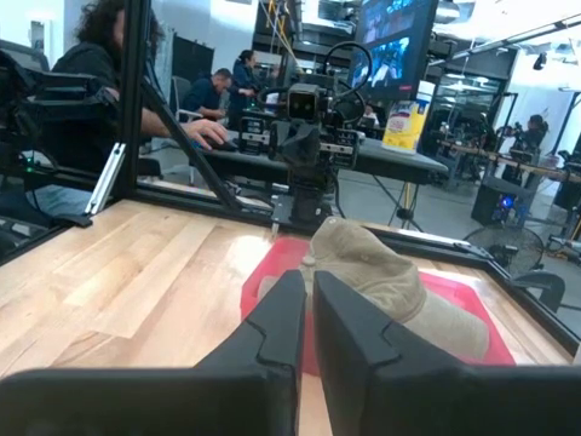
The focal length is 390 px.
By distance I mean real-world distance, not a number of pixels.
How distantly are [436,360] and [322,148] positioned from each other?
0.55 meters

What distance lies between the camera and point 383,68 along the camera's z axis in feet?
3.98

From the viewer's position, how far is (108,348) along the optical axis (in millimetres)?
358

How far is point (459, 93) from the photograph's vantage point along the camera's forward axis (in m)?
5.00

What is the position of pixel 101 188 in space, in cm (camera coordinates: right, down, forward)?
(-34.2, -5.3, 68.9)

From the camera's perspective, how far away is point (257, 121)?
621 mm

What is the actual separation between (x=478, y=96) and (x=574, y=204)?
5.731 feet

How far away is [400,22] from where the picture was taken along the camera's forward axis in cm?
111.3

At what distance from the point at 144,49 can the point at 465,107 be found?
16.626ft

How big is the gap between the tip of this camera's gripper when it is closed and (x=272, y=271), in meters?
0.38

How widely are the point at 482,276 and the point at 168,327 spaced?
0.60 meters

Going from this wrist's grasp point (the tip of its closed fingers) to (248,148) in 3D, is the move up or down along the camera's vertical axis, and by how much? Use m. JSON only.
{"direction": "up", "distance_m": 0.132}

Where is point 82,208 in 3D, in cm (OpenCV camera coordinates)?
(-36.9, -1.6, 67.6)

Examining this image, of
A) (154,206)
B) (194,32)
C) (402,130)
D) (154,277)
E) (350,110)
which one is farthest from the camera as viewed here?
(194,32)

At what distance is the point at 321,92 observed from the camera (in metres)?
0.59

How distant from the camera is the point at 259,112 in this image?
2.037 ft

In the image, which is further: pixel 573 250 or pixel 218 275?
pixel 573 250

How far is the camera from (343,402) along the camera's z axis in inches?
3.05

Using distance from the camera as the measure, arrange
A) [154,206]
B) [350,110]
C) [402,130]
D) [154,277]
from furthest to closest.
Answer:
[402,130]
[154,206]
[350,110]
[154,277]

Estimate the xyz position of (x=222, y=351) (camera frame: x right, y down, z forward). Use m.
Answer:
(-0.011, 0.021, 0.060)

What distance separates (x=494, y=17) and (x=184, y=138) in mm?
5048

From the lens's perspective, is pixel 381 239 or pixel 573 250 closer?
pixel 381 239

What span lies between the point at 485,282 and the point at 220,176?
73.3 centimetres

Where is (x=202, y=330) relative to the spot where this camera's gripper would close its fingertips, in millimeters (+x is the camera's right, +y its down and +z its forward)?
(-100, 101, 305)

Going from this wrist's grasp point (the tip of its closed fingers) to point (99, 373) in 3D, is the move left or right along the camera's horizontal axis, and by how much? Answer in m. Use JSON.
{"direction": "left", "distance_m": 0.022}

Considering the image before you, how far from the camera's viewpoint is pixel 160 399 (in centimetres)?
3.3
